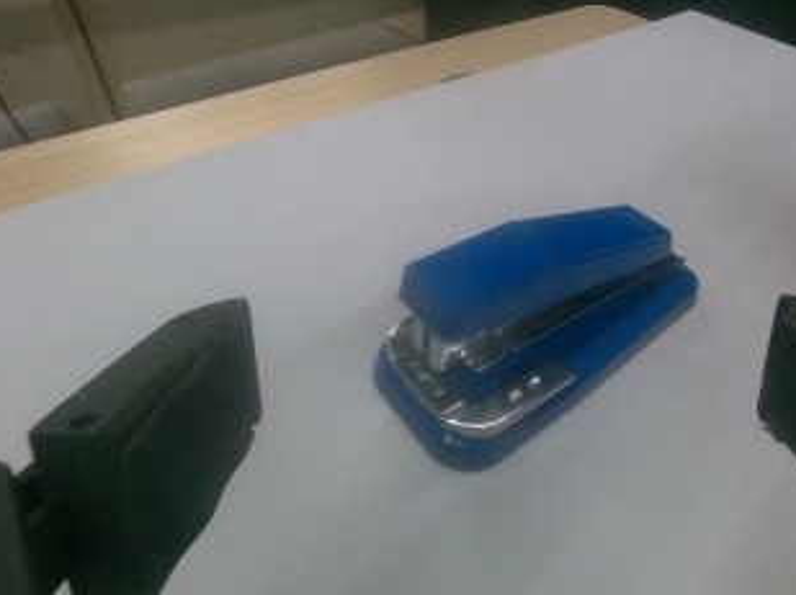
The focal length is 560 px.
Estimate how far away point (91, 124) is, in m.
1.248
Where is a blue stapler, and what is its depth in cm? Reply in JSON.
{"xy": [544, 297], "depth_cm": 17.2}
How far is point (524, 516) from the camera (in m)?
0.166
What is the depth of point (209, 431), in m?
0.075
